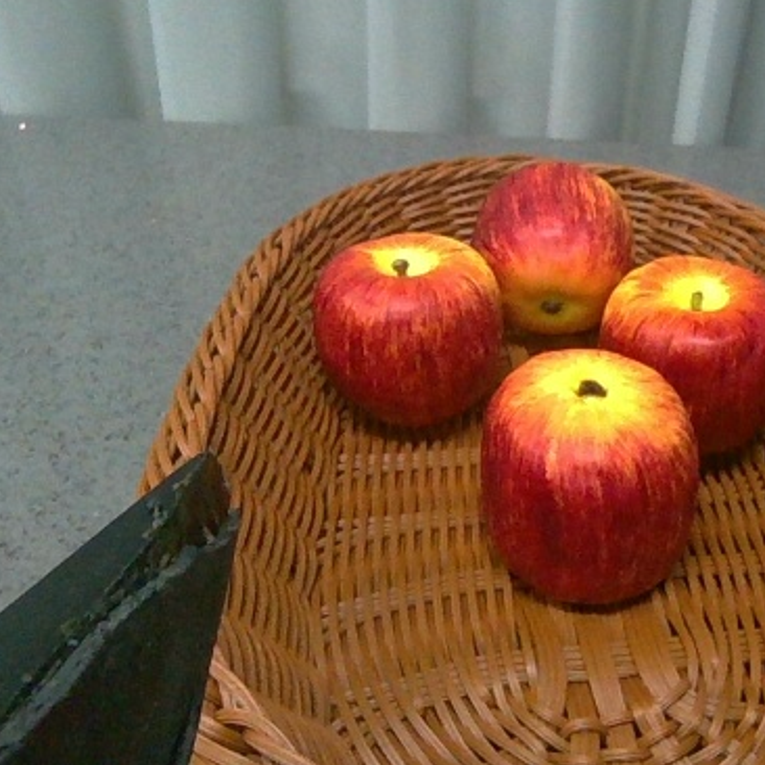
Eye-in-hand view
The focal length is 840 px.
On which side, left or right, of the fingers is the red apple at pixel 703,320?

Right.

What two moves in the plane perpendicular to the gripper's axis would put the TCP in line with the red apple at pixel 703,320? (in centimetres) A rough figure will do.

6 centimetres right; 8 centimetres down.

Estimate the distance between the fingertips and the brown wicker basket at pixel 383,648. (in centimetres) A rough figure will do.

16 centimetres.

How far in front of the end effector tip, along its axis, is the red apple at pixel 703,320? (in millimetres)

162 millimetres.

